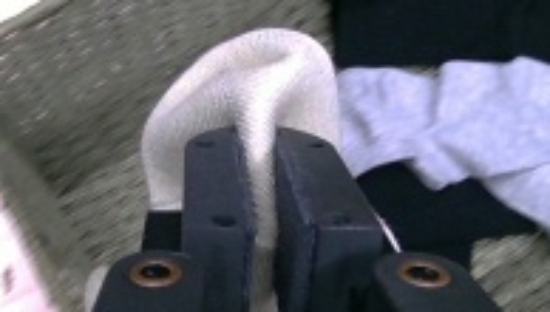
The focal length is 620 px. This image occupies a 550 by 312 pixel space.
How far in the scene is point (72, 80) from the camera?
0.319 metres

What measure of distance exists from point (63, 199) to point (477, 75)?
252mm

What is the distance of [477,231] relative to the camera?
1.143ft

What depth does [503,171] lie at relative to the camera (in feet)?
1.119

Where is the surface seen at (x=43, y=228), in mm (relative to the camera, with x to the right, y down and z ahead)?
(-101, 31, 258)

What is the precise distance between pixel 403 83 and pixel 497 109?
0.053 metres

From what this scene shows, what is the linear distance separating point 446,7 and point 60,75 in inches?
9.17

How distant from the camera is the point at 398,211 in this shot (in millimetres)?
344

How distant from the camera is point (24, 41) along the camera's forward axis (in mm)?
267

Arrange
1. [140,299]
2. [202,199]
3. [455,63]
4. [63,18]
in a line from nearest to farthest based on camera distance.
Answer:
[140,299], [202,199], [63,18], [455,63]

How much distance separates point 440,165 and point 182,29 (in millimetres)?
161

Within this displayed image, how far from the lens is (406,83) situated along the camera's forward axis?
0.374 metres

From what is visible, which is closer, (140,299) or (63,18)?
(140,299)

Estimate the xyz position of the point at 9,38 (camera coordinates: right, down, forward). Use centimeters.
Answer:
(-11.6, -5.1, 26.0)

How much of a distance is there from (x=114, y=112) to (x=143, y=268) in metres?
0.303

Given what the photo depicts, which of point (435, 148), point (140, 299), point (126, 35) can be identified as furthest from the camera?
point (435, 148)

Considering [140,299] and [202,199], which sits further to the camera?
[202,199]

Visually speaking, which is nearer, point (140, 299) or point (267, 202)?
point (140, 299)

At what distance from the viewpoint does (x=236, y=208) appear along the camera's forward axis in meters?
0.087

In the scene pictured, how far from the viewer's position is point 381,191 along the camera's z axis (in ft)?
1.138

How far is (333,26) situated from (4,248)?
23.7 cm

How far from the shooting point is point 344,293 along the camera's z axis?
0.277ft

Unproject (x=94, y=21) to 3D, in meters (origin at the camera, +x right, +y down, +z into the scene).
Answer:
(-0.086, -0.064, 0.288)
